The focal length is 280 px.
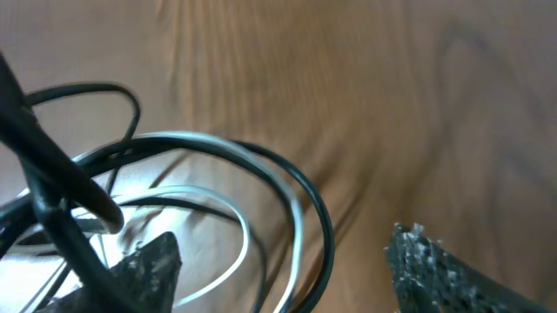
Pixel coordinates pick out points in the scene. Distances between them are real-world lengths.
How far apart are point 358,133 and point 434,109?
0.214ft

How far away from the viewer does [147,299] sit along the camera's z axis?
0.078 meters

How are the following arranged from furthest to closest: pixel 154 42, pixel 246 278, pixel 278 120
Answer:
pixel 154 42, pixel 278 120, pixel 246 278

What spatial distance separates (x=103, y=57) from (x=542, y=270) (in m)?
0.396

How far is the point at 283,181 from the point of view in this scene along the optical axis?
0.741 ft

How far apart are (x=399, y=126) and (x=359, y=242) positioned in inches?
3.84

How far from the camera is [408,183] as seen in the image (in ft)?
0.717

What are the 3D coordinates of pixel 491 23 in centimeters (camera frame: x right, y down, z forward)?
(18.4, -11.3, 23.9)

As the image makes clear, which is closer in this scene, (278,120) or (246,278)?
(246,278)

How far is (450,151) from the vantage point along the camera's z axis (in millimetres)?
221

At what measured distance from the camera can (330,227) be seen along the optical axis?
0.706 feet

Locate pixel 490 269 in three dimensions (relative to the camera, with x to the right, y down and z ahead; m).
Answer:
(0.156, 0.083, 0.203)

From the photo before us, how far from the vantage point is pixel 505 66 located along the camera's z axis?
23.0 centimetres

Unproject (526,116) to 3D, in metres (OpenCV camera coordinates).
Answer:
(0.199, -0.030, 0.221)

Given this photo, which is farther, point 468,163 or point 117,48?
point 117,48

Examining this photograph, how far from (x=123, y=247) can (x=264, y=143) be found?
141 mm

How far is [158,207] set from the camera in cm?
22.9

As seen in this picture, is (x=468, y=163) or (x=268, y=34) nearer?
(x=468, y=163)

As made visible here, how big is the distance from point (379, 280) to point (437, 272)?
6.24 inches

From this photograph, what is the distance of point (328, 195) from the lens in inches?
8.71

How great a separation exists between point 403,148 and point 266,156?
0.358 ft

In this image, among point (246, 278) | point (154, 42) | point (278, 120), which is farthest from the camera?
point (154, 42)

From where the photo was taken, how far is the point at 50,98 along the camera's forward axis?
10.06 inches
